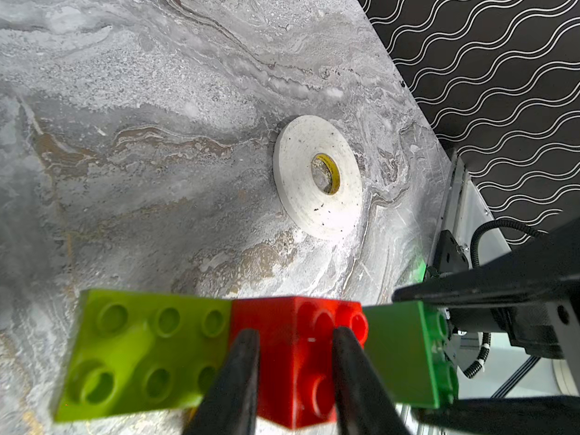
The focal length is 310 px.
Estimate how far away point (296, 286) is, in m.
0.27
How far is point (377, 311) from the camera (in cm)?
12.7
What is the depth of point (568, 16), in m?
0.43
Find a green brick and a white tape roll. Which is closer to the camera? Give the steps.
Green brick: pixel (152, 341), depth ≈ 9.8 cm
White tape roll: pixel (324, 210), depth ≈ 30.0 cm
Compare the depths: 9.8 < 30.0
Answer: green brick
